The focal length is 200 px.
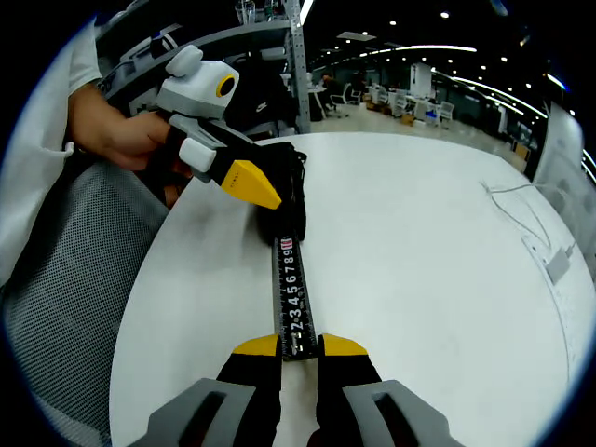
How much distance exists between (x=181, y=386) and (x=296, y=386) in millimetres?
90

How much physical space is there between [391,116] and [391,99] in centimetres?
38.9

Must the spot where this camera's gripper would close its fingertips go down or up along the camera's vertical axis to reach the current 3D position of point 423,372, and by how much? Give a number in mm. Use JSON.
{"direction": "down", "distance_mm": 37}

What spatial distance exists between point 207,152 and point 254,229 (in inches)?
4.04

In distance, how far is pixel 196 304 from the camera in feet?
0.487

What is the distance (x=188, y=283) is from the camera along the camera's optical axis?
164mm

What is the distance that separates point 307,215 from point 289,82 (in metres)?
0.993

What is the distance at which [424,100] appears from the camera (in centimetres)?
252.7

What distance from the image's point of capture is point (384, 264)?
168 mm

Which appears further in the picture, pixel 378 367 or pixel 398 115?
pixel 398 115

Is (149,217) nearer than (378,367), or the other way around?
(378,367)

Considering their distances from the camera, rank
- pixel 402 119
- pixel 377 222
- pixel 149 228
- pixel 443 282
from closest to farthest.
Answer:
pixel 443 282 → pixel 377 222 → pixel 149 228 → pixel 402 119

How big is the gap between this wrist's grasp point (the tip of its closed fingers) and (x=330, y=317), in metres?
0.023

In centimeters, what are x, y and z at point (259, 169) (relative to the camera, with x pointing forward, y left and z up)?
(15.2, 3.3, 5.6)

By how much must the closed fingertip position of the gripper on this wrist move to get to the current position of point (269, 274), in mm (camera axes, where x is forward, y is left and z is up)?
(44, 31, 29)

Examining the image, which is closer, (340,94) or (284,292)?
(284,292)

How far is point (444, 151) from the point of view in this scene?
0.390 m

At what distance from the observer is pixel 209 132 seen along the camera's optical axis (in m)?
0.144

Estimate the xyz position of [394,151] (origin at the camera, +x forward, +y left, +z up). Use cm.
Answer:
(36.0, -20.2, 18.4)

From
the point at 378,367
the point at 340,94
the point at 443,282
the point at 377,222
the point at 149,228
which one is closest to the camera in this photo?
the point at 378,367

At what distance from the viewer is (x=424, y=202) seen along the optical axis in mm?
230

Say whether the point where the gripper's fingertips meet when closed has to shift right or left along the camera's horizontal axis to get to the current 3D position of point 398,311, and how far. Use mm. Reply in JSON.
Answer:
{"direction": "right", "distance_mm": 74}

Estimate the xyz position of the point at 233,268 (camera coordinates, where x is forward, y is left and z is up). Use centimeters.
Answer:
(17.5, 6.2, -3.0)

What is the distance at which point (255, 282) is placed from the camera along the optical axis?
6.45 inches

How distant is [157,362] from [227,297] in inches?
3.61

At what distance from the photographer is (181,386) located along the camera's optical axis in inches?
3.80

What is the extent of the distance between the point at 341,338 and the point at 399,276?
9.3 centimetres
